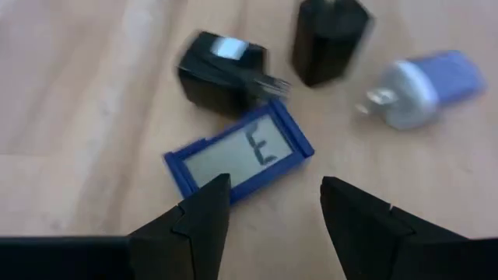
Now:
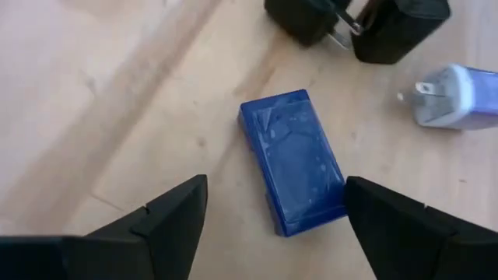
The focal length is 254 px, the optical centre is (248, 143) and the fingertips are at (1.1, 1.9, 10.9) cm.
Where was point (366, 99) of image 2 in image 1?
[333, 120]
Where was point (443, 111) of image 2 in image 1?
[410, 111]
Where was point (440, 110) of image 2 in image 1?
[407, 109]
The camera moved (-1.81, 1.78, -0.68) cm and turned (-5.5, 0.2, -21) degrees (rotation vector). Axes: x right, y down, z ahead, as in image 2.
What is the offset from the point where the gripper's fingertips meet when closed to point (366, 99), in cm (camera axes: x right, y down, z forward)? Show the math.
Match in image 1: (333, 120)
Lens distortion: small
Without the rotation = (333, 120) rotated by (5.5, -0.2, 21) degrees = (340, 128)
Shift in y = 128 - 99 = 29 px
Pixels from centre = 128 - 143 = -15 px
Depth = (focal length * move down - pixels from centre * move ahead) / shift = (254 * 1.78 - (-15) * (-0.68)) / 29 = (452.12 - 10.2) / 29 = 441.92 / 29 = 15.2 cm
Right of the camera = (x - centre x) * depth / focal length = (366 - 248) * 15.2 / 254 = 7.1 cm
Down from the camera = (y - centre y) * depth / focal length = (99 - 143) * 15.2 / 254 = -2.6 cm
From the fingertips = (right, down, depth) - fingertips = (7.1, -2.6, 15.2) - (1.1, 1.9, 10.9) = (6.0, -4.5, 4.3) cm
Is that point where the fingertips would close? no
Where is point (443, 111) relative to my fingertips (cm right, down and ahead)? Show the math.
Match in image 1: (410, 111)
Lens distortion: small
Without the rotation = (410, 111) rotated by (5.5, -0.2, 21) degrees = (415, 147)
Shift in y = 147 - 111 = 36 px
Pixels from centre = 147 - 143 = 4 px
Depth = (focal length * move down - pixels from centre * move ahead) / shift = (254 * 1.78 - 4 * (-0.68)) / 36 = (452.12 - (-2.72)) / 36 = 454.84 / 36 = 12.6 cm
Right of the camera = (x - centre x) * depth / focal length = (443 - 248) * 12.6 / 254 = 9.7 cm
Down from the camera = (y - centre y) * depth / focal length = (111 - 143) * 12.6 / 254 = -1.6 cm
From the fingertips = (right, down, depth) - fingertips = (9.7, -1.6, 12.6) - (1.1, 1.9, 10.9) = (8.6, -3.5, 1.7) cm
Is that point where the fingertips would close? no
